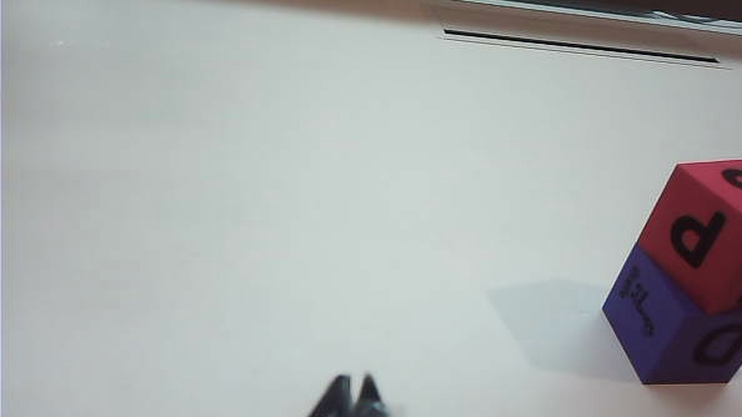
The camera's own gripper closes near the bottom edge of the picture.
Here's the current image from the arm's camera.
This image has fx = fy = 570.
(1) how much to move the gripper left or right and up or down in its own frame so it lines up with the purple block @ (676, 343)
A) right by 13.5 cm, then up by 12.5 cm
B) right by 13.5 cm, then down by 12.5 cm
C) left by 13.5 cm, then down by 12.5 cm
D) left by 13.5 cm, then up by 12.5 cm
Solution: B
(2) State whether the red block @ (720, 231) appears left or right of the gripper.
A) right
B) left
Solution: A
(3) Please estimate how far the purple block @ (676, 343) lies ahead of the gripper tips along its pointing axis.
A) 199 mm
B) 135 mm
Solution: B
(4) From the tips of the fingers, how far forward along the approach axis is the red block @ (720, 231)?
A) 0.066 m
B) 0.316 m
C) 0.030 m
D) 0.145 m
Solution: D
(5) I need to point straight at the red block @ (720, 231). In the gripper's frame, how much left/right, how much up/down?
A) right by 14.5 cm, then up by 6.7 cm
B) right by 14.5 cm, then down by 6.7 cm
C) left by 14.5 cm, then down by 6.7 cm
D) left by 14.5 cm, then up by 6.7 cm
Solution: B
